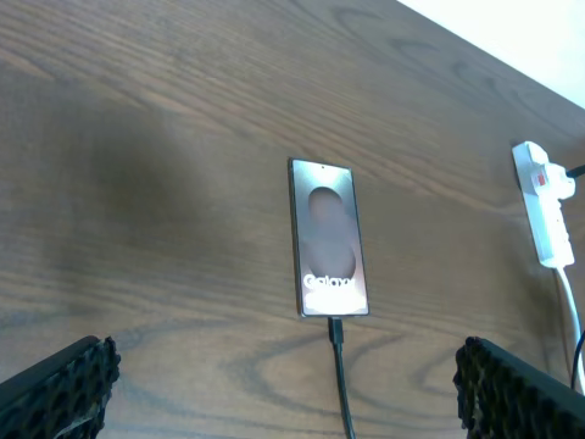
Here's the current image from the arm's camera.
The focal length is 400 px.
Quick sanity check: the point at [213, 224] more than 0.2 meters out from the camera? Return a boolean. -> True
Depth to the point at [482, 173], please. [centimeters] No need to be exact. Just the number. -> 59
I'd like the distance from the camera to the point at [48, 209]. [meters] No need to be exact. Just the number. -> 0.29
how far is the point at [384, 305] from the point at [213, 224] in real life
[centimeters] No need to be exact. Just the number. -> 20
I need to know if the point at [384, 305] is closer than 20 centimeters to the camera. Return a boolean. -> False
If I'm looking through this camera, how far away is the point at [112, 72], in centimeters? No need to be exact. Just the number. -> 35
